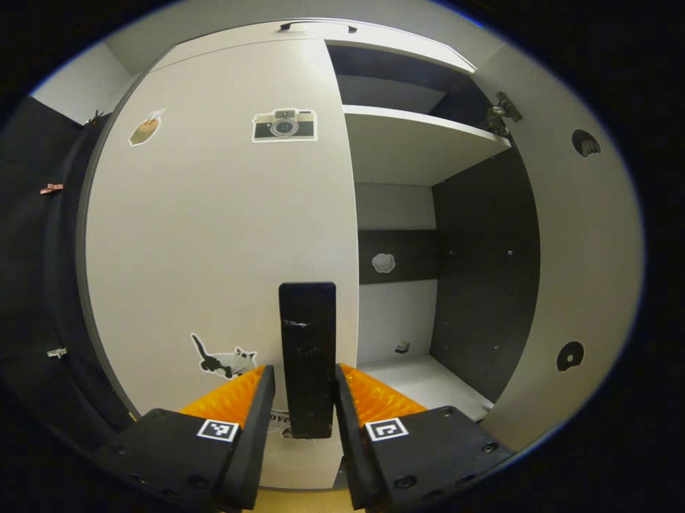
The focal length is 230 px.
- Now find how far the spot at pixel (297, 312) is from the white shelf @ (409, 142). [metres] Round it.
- Approx. 0.28 metres.
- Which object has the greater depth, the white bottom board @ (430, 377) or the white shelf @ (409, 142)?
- The white bottom board.
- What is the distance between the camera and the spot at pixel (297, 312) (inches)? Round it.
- Approx. 5 inches.
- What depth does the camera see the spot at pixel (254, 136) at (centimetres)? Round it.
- Approx. 15 centimetres.
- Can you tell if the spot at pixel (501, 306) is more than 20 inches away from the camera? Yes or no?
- No.
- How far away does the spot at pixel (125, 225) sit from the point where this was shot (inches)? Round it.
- Approx. 5 inches.
